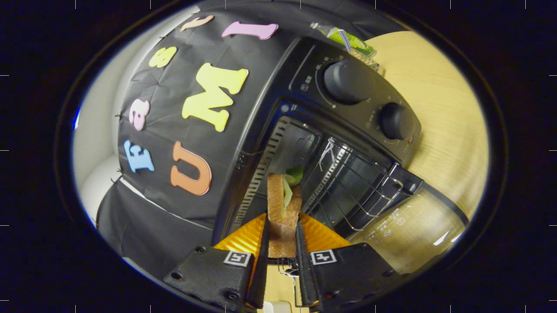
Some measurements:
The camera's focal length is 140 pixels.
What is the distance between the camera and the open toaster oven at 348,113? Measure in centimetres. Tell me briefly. 9.9 cm from the camera.
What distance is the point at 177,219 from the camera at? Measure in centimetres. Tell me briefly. Estimated at 67.1 cm.
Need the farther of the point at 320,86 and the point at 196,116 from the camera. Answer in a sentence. That would be the point at 196,116.
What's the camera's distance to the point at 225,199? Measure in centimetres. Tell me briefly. About 11.3 cm from the camera.
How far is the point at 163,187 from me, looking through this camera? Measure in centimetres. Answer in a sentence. I'd say 67.8 cm.
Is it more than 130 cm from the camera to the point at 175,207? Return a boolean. false
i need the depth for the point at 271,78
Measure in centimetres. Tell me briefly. Approximately 7.9 cm.
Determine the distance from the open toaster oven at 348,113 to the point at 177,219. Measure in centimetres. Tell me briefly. 104.9 cm
